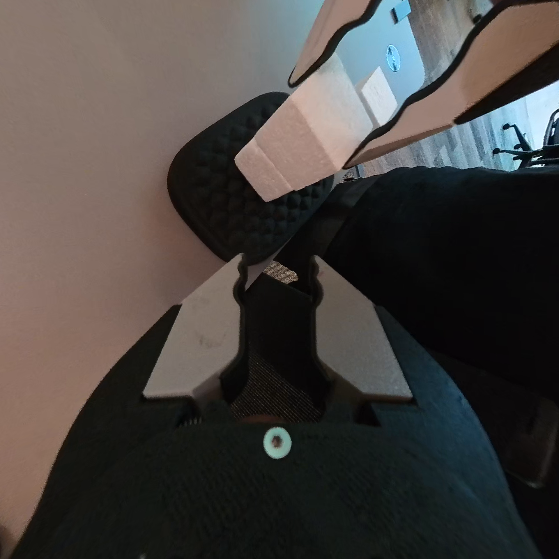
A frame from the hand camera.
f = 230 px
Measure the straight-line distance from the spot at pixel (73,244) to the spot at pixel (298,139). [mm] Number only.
179

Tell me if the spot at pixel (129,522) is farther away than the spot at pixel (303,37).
no

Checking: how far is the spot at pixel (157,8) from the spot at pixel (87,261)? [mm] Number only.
216

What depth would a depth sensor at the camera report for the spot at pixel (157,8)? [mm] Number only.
194

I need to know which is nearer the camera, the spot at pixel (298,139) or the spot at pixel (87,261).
spot at pixel (298,139)

